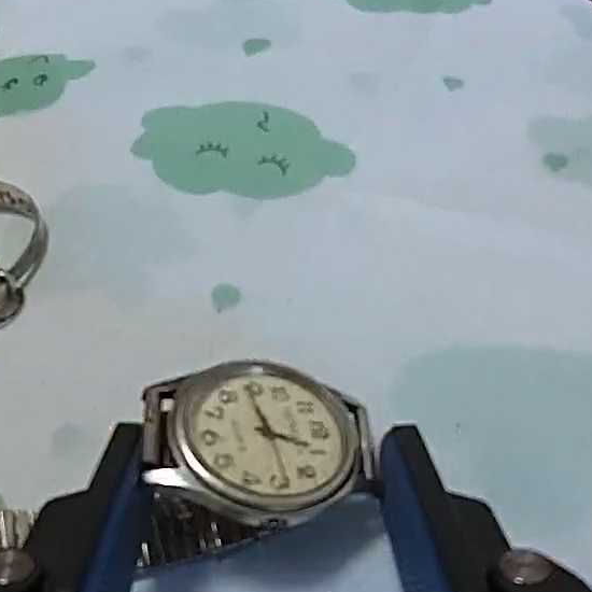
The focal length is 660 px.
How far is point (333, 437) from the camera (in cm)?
11.7
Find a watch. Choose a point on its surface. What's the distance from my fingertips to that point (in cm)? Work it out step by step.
Where the fingertips would meet: at (265, 456), depth: about 12.9 cm
Watch: at (265, 446), depth: about 11.3 cm
Ahead = object depth - fingertip depth = 11.3 - 12.9 = -1.6 cm
Right of the fingertips: about 0.0 cm
Down from the fingertips: about -0.7 cm
Distance = sqrt(ahead^2 + right^2 + down^2) = sqrt((-1.6)^2 + 0.0^2 + (-0.7)^2) = 1.7 cm
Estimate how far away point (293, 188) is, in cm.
18.9
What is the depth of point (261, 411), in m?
0.118
